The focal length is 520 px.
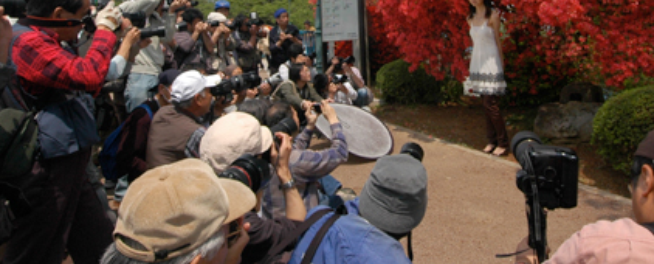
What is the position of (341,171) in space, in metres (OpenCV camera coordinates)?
(0.15, 0.42, 5.61)

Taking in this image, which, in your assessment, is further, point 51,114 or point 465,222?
point 465,222

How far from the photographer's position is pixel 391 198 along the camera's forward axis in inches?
76.6

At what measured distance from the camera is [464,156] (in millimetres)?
5916

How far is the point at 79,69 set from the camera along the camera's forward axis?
2362 millimetres

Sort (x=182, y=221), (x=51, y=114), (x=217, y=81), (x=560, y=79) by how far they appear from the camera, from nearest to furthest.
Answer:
(x=182, y=221) < (x=51, y=114) < (x=217, y=81) < (x=560, y=79)

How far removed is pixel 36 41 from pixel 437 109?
21.7ft

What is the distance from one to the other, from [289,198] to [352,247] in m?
0.73

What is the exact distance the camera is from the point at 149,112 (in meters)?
3.42

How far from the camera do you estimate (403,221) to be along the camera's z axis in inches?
77.0

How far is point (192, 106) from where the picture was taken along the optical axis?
3.26m

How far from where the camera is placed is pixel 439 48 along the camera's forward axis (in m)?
6.47

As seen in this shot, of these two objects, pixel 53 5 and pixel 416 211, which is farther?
pixel 53 5

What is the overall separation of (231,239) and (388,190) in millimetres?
645

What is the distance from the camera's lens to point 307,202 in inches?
118

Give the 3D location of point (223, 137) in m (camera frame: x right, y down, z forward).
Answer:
(-0.48, 0.02, 2.44)

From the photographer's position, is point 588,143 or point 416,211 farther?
point 588,143

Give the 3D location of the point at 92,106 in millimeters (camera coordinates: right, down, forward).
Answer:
(-1352, -147, 2964)

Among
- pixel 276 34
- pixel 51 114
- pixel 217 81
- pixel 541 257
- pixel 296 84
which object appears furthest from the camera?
pixel 276 34

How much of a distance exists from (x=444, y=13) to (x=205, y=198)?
5750 millimetres

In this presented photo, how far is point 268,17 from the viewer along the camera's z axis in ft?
115

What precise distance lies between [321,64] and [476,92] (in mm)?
4972

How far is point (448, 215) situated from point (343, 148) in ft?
5.56
